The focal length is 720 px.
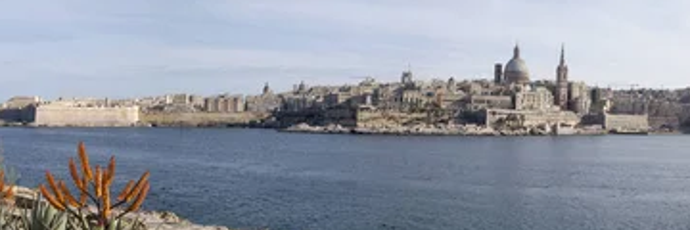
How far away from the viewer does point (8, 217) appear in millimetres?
8044

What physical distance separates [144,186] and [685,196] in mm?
24864

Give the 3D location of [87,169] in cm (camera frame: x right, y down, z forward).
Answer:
(-193, 42, 563)

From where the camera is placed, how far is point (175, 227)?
9655 millimetres

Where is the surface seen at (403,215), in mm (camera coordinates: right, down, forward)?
(1678, 2869, 20354)

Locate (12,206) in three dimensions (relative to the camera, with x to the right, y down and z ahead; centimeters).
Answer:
(-435, 121, 988)

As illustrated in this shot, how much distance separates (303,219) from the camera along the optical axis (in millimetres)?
19134

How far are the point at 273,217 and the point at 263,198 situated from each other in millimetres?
4543

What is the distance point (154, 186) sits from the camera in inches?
1072

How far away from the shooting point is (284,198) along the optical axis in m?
24.1

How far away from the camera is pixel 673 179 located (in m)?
33.7

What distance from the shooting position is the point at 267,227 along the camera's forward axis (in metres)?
17.7

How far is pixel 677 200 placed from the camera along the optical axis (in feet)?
81.6

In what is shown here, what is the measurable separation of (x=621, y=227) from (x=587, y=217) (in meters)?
1.82

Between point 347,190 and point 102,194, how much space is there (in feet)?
70.7

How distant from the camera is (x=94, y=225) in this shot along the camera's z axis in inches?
251
